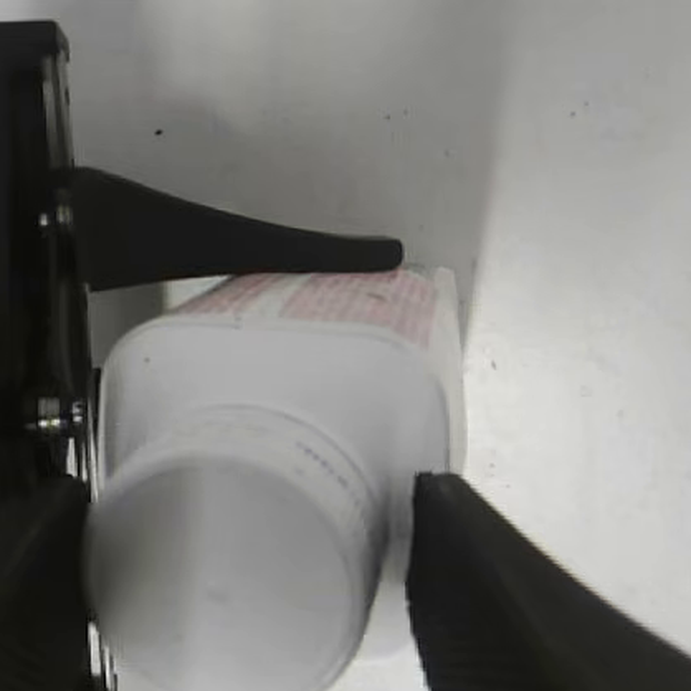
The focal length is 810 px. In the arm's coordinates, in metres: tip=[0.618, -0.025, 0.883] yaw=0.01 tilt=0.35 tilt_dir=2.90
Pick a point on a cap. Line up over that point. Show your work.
Cap: at (233, 571)
Where the gripper would land: (254, 536)
Gap right in the image: about 0.005 m (as if seen from straight overhead; perspective puts the point's pixel left of the landing spot)
Gap up in the image: about 0.011 m (as if seen from straight overhead; perspective puts the point's pixel below the landing spot)
Image right, in the arm's axes = (cos(yaw), sin(yaw)) = (cos(0.01), sin(0.01)) = (1.000, 0.010)
Image up, in the arm's axes = (-sin(yaw), cos(yaw)) = (-0.010, 1.000)
Move = gap right * image right + gap up * image up = 0.005 * (1.000, 0.010) + 0.011 * (-0.010, 1.000) = (0.005, 0.011) m
Target = tip + move = (0.618, -0.025) + (0.005, 0.011) = (0.623, -0.014) m
Distance to move = sqrt(0.005^2 + 0.011^2) = 0.012 m
Lined up before moving (within 0.02 m)? 0.012 < 0.02, so yes
